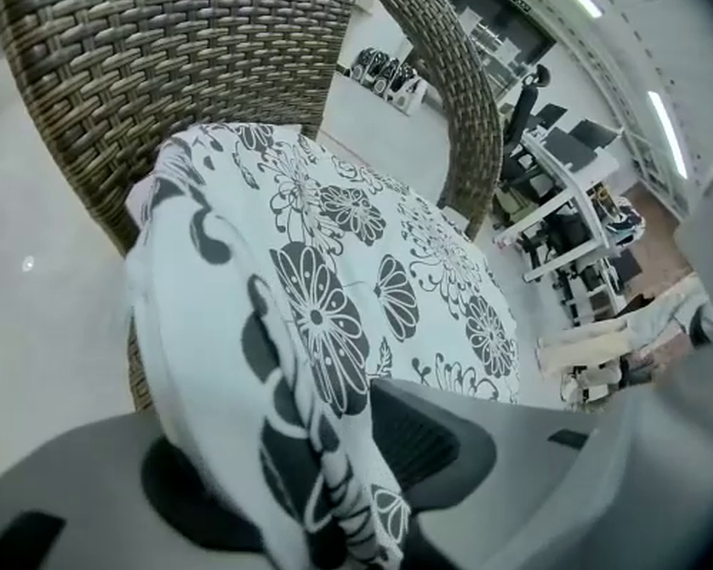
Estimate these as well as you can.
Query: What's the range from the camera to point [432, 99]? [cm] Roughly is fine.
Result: That's 359 cm.
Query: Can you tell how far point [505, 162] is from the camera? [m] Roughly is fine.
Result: It's roughly 1.38 m from the lens.
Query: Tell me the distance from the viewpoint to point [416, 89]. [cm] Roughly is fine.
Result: The camera is 171 cm from point [416, 89].
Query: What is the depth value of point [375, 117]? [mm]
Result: 1459 mm or so.
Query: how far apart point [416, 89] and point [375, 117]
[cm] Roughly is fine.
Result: They're about 84 cm apart.
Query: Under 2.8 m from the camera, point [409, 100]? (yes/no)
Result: yes
